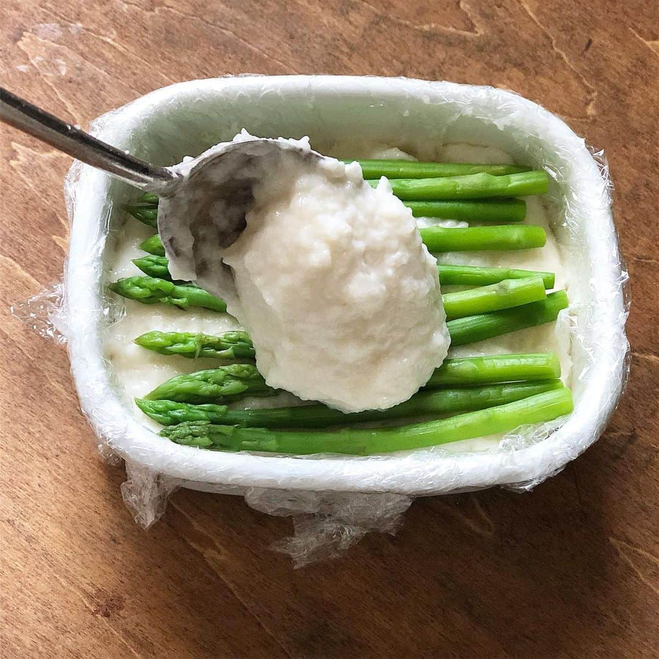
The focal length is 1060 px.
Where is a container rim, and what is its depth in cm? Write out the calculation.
Position in the image: (322, 470)
Edges: (65, 280), (623, 375)
Size in the image = √((623 - 65)² + (375 - 280)²) = 566 px
Real size ≈ 19.6 cm
Distance = focal length · real size / size in the image = 1060 · 19.6 / 566 = 36.7 cm
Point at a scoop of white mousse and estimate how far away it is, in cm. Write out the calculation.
Position in the image: (338, 288)
Edges: (282, 166), (387, 407)
Size in the image = √((387 - 282)² + (407 - 166)²) = 263 px
Real size ≈ 8.8 cm
Distance = focal length · real size / size in the image = 1060 · 8.8 / 263 = 35.5 cm
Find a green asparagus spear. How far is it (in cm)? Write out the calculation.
Position in the image: (343, 419)
Edges: (145, 412), (560, 386)
Size in the image = √((560 - 145)² + (412 - 386)²) = 416 px
Real size ≈ 15.1 cm
Distance = focal length · real size / size in the image = 1060 · 15.1 / 416 = 38.5 cm
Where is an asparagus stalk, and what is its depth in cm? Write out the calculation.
Position in the image: (442, 373)
Edges: (135, 340), (560, 373)
Size in the image = √((560 - 135)² + (373 - 340)²) = 426 px
Real size ≈ 15.5 cm
Distance = focal length · real size / size in the image = 1060 · 15.5 / 426 = 38.6 cm
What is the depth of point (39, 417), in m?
0.401
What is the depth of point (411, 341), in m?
0.363
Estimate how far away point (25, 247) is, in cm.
41.0
